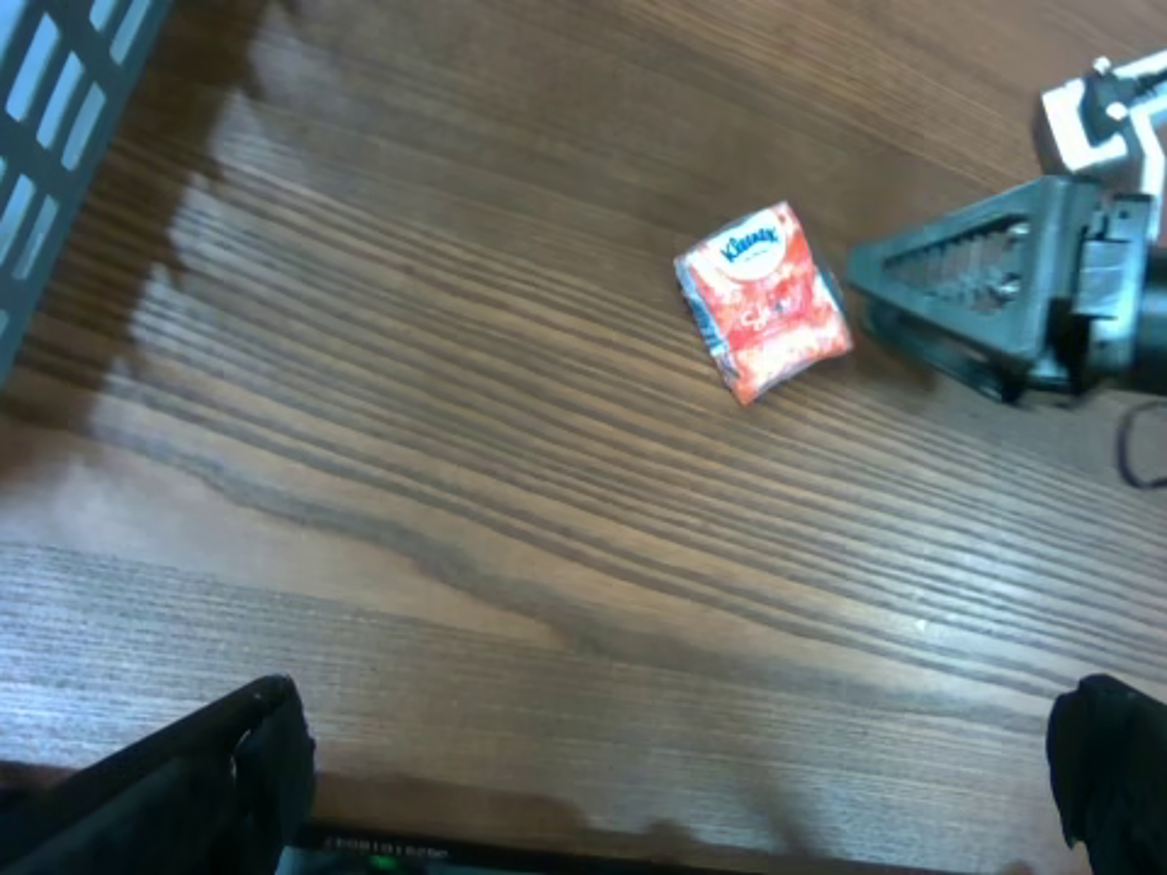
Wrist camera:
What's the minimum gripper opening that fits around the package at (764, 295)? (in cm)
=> 5.7 centimeters.
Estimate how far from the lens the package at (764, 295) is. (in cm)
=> 32.8 centimeters.
